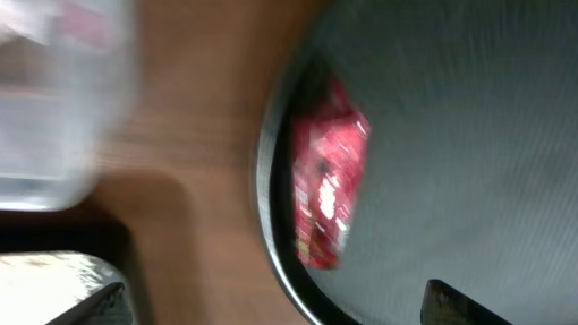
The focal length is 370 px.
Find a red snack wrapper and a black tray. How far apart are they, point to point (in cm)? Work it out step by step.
Red snack wrapper: pixel (331, 131), depth ≈ 18.1 cm
Black tray: pixel (483, 56), depth ≈ 19.8 cm
Offset in the image plane ≈ 9.6 cm
Depth offset = 19.8 - 18.1 = 1.7 cm
Total distance = √(offset in the image plane² + depth offset²) = √(9.6² + 1.7²) = 9.7 cm
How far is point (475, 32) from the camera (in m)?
0.192
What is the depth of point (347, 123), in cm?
18.2
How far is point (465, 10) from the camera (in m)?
0.188
